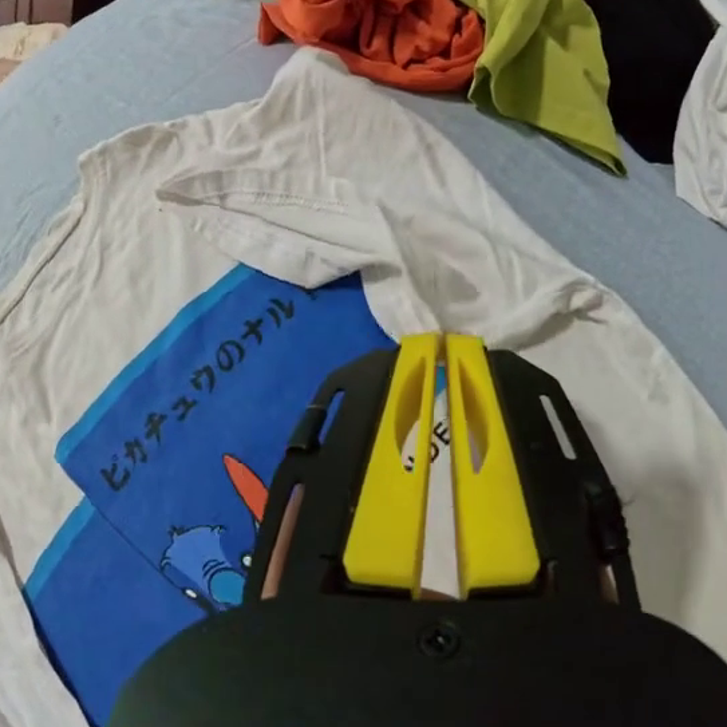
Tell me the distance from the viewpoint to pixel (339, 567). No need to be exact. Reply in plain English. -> About 7 cm.
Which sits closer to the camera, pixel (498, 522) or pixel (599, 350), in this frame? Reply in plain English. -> Pixel (498, 522) is in front.
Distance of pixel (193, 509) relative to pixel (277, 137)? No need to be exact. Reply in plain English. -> Approximately 26 cm.
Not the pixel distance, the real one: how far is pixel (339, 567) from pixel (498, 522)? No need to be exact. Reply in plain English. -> Somewhere around 3 cm.
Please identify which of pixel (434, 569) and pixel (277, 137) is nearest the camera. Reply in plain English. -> Pixel (434, 569) is nearer.
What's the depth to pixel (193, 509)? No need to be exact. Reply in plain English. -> 19 cm, roughly.
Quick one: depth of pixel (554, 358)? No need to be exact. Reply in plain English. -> It's about 21 cm away.
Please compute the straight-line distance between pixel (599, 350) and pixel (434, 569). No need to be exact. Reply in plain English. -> That's roughly 17 cm.
